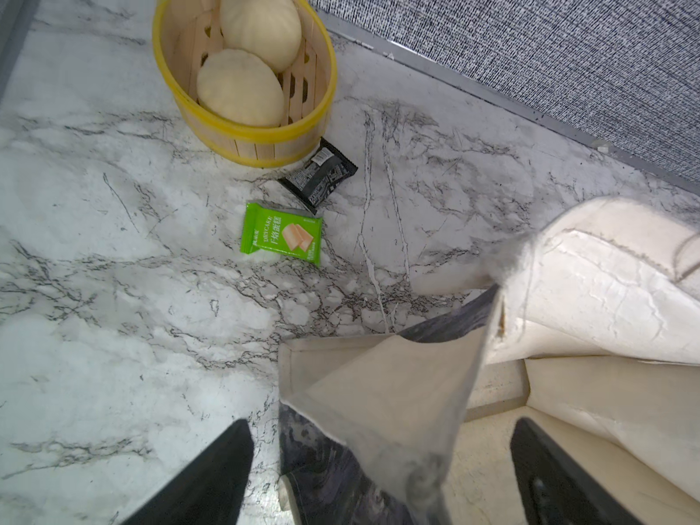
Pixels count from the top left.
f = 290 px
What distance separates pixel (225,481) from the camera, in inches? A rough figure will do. 3 in
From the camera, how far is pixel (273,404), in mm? 310 mm
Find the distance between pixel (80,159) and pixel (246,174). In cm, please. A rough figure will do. 14 cm
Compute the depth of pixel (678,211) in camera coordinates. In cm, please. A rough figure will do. 51 cm
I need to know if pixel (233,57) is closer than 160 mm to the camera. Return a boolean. false
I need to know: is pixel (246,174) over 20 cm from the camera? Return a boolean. true
